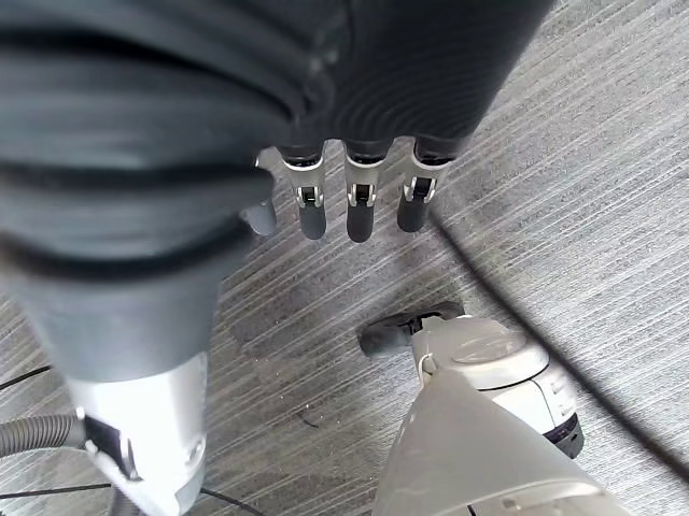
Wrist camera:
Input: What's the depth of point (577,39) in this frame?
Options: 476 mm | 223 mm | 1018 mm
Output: 476 mm
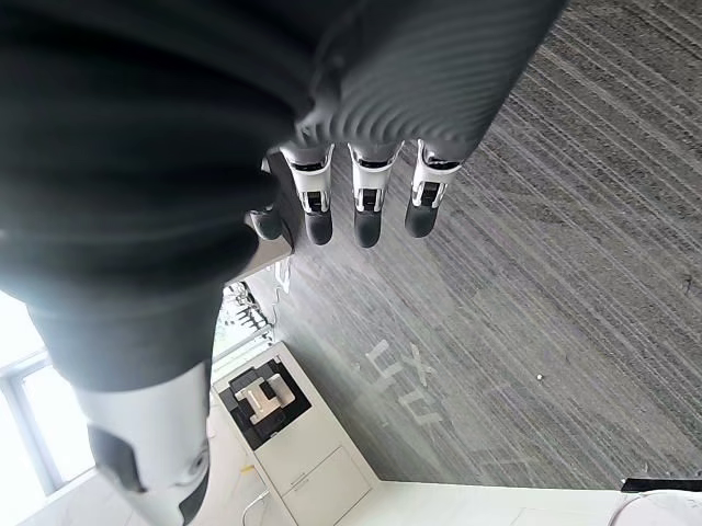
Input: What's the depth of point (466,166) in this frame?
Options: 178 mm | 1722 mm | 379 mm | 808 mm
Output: 808 mm
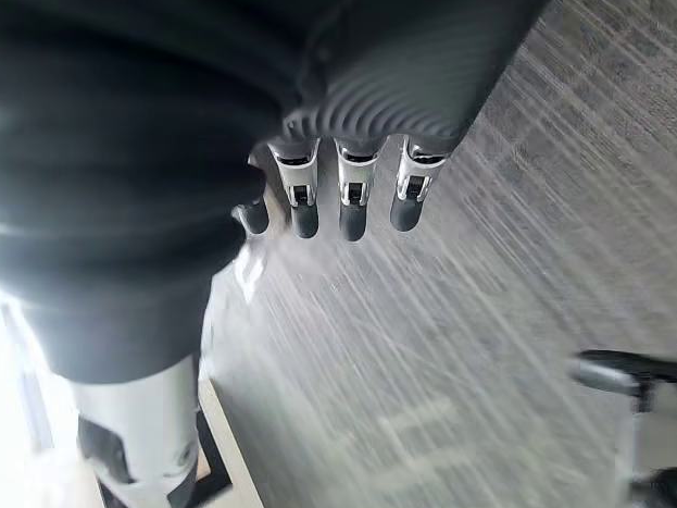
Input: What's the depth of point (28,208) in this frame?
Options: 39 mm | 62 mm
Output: 39 mm
